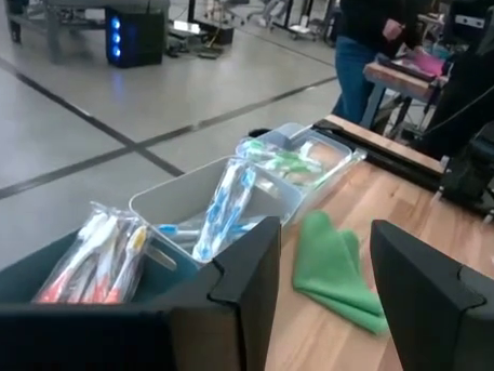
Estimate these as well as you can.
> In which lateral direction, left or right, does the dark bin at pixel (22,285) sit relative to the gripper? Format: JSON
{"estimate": "left"}
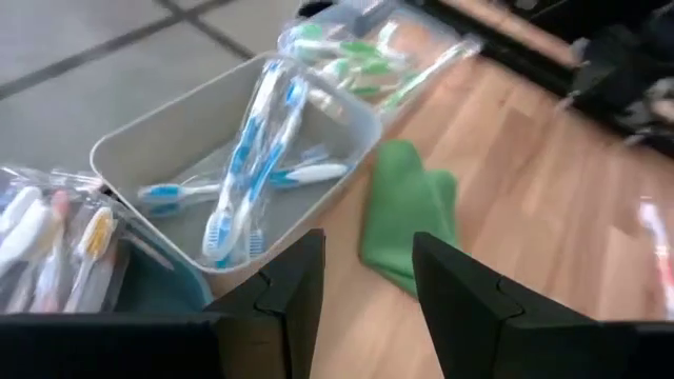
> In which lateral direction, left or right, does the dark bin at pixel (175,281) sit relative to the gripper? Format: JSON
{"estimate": "left"}
